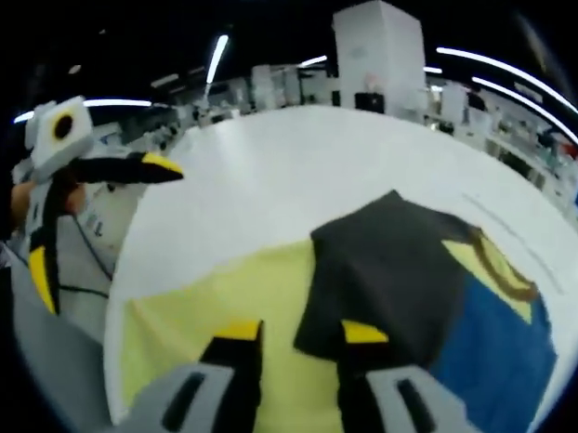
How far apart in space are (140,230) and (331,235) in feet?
0.988

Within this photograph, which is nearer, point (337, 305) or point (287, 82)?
point (337, 305)

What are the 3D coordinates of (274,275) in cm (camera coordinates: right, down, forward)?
(-1.3, 5.2, 16.8)

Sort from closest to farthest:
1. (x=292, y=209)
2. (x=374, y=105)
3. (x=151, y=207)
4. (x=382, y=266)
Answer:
(x=382, y=266)
(x=292, y=209)
(x=151, y=207)
(x=374, y=105)

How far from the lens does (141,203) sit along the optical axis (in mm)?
349

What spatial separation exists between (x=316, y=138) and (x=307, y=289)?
475 millimetres

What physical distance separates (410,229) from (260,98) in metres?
5.932

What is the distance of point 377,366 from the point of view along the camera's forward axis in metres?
0.056

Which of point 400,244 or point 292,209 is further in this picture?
point 292,209

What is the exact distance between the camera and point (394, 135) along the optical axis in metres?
0.560

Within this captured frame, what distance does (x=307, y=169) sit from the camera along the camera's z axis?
13.78 inches

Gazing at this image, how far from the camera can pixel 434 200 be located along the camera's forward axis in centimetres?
23.8

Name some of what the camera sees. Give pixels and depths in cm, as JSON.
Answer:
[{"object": "grey sleeve", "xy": [390, 268], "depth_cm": 15.1}]

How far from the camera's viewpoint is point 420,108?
170.7 centimetres

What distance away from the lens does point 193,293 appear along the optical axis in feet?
0.522

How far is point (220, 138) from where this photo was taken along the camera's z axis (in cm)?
72.5

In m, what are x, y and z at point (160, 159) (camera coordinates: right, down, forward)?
(-0.124, -0.058, 0.154)

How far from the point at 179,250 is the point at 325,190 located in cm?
21.6
